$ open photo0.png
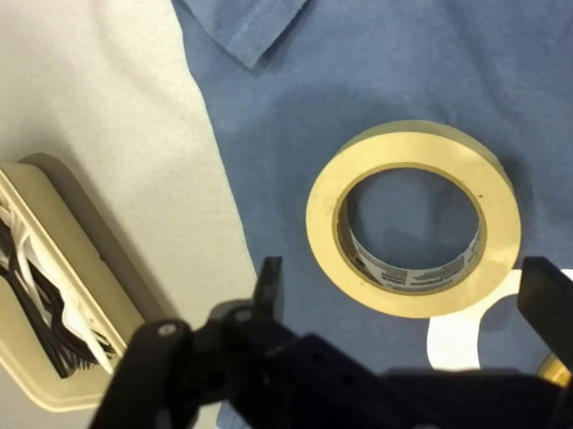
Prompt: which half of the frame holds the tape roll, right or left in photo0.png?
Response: right

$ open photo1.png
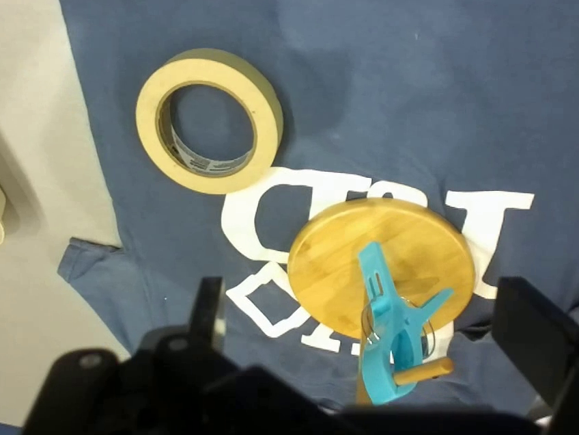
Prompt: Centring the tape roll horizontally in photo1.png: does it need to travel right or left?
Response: right

